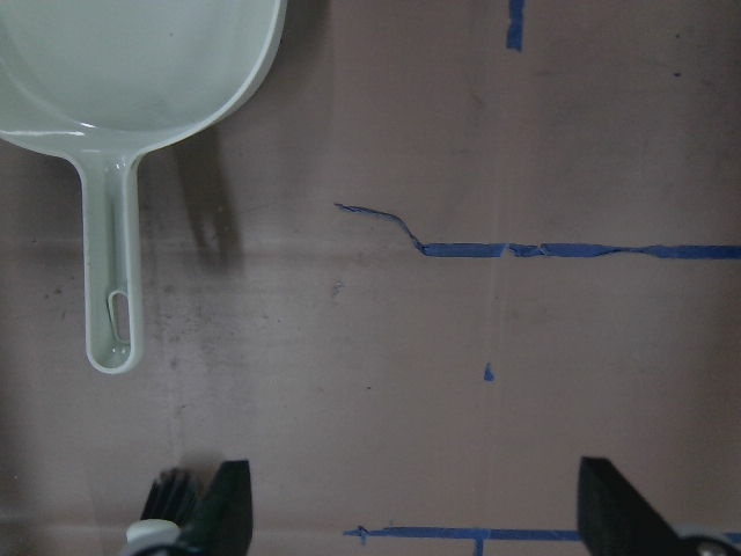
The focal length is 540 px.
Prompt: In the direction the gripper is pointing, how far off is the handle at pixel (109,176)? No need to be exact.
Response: 0.17 m forward.

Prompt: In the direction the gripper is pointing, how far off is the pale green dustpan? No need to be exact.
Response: It's 0.22 m.

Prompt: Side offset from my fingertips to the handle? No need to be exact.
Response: 0.17 m left to line up with the handle.

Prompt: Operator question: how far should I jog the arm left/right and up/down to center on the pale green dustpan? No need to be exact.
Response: The move is 0.19 m left and 0.17 m up.

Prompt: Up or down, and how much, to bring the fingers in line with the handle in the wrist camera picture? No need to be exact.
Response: Should be 0.10 m up.

